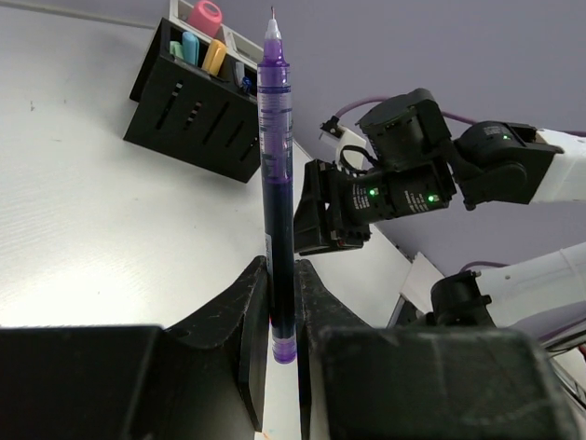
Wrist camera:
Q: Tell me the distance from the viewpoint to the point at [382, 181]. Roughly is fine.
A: 39 centimetres
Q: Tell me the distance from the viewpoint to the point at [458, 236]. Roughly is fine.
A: 76 centimetres
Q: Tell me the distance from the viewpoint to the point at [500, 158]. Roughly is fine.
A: 33 centimetres
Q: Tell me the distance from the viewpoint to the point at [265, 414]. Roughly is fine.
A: 35 centimetres
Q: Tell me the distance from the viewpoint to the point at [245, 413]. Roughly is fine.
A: 8 centimetres
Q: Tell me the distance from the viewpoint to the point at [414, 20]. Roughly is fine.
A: 66 centimetres
